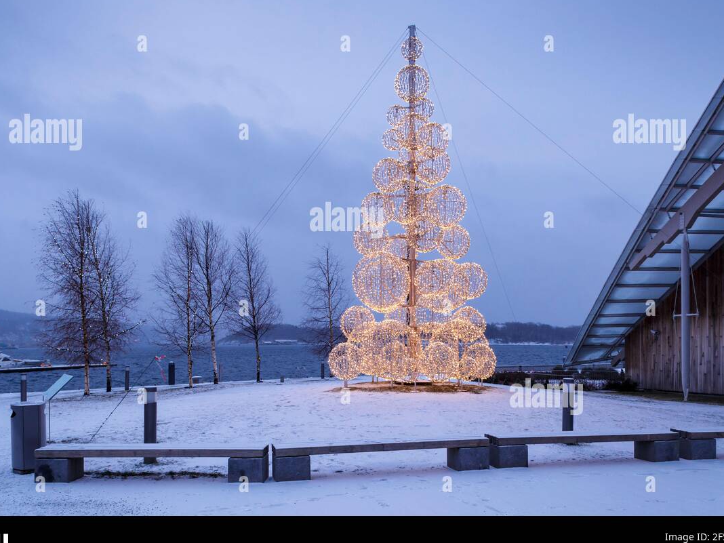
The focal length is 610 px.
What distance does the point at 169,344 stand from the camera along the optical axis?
29.0 metres

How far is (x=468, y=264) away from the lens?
720 inches

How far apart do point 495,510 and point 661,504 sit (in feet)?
5.07

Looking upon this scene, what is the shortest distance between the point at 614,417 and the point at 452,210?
7714 mm

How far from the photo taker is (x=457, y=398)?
1546cm

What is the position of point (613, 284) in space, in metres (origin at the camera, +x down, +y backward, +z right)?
(0.41, -20.37, 8.25)

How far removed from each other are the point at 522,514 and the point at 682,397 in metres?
15.7

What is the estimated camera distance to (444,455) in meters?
8.06

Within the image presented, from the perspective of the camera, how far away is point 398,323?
1737 centimetres

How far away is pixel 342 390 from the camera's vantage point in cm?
1715

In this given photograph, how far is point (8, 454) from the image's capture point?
8.43 metres

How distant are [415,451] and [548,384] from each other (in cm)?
1548

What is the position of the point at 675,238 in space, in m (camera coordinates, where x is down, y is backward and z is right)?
(-0.95, -17.45, 8.82)

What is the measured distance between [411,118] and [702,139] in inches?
309

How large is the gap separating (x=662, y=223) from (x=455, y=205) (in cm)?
617

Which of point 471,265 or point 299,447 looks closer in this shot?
point 299,447

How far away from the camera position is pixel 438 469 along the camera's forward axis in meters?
7.28

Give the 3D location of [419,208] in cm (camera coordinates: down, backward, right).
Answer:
(-189, -1830, 171)

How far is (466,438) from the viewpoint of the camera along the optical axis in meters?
7.10
